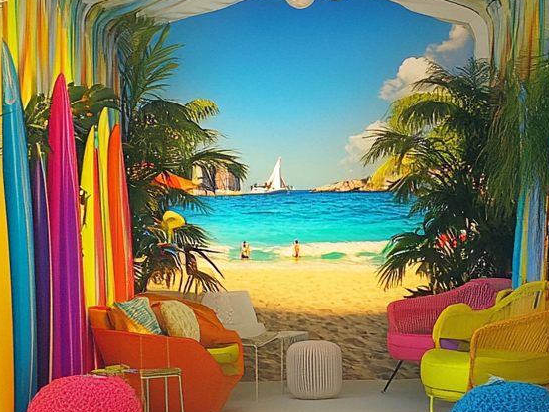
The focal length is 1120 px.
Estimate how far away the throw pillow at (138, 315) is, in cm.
712.9
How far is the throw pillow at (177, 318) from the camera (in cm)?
760.0
